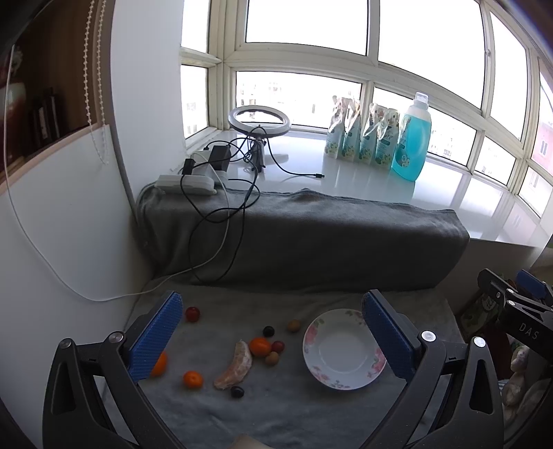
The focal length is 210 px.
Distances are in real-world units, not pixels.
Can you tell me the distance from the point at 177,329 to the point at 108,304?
0.162 m

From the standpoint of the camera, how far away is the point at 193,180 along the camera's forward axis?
0.398m

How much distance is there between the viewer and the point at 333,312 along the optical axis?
0.412 meters

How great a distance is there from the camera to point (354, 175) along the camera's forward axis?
0.587 metres

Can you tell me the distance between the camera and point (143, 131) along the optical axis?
38.7 centimetres

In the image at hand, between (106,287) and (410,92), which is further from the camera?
(410,92)

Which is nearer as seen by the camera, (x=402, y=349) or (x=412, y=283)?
(x=402, y=349)

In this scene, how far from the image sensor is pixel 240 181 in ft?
1.572

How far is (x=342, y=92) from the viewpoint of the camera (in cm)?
87.2

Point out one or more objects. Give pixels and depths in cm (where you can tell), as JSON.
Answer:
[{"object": "ring light", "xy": [260, 119]}, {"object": "power strip", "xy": [188, 181], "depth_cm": 39.7}, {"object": "red fruit", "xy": [192, 313], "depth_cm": 40.0}, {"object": "cloth-draped ledge", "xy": [303, 234], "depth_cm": 40.2}, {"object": "grey cloth", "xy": [276, 407], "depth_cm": 27.6}, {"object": "white floral plate", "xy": [346, 348], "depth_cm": 36.7}]

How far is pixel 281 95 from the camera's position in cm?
92.0

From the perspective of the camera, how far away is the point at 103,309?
0.990 ft

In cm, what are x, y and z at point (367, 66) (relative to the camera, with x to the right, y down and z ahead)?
(45.1, -77.0, 70.6)

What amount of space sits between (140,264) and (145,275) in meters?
0.037

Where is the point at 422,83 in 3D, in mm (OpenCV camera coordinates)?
(771, -753, 685)

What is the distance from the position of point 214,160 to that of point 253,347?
0.381 m

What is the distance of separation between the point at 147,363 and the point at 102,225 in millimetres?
373

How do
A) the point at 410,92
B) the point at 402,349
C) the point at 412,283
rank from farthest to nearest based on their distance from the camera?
1. the point at 410,92
2. the point at 412,283
3. the point at 402,349
